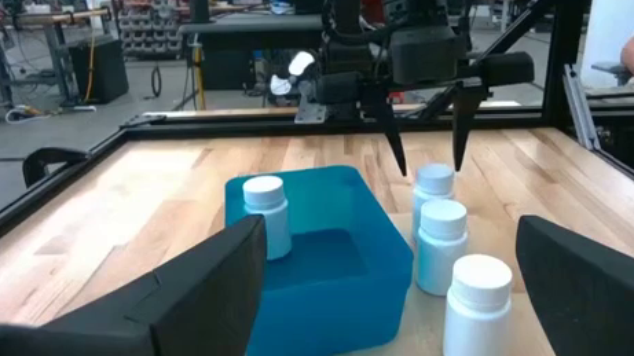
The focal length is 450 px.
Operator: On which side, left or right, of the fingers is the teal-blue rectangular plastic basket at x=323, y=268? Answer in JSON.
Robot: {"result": "left"}
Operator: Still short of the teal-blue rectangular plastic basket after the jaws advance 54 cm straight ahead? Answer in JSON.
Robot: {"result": false}
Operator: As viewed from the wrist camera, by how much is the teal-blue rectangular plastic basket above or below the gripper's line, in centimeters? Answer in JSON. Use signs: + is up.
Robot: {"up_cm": -18.8}
